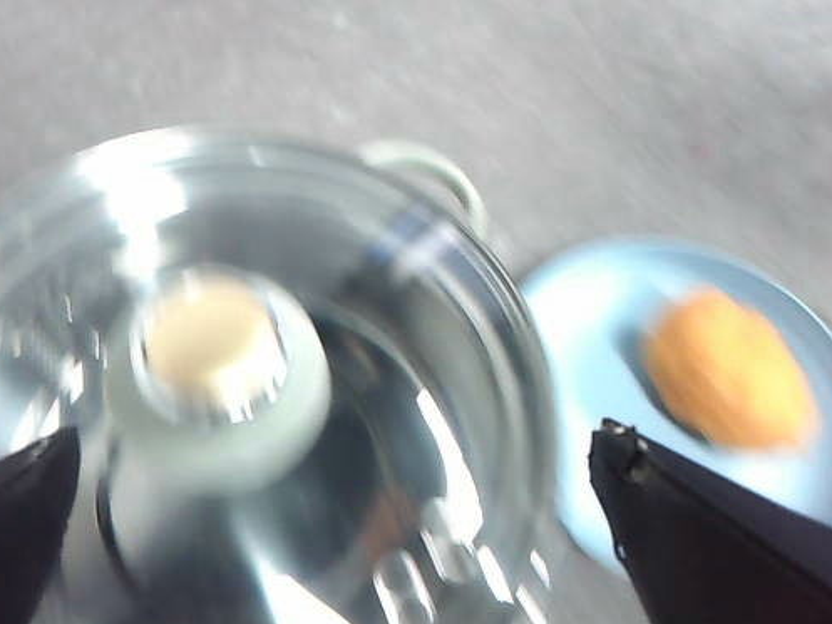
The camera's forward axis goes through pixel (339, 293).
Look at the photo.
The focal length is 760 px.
Q: In centimetres, what are the coordinates of the lid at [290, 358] in a camera-aligned frame (x right, y down, z forward) whose origin is the gripper's fingertip point?
A: -1.5, -0.6, 11.3
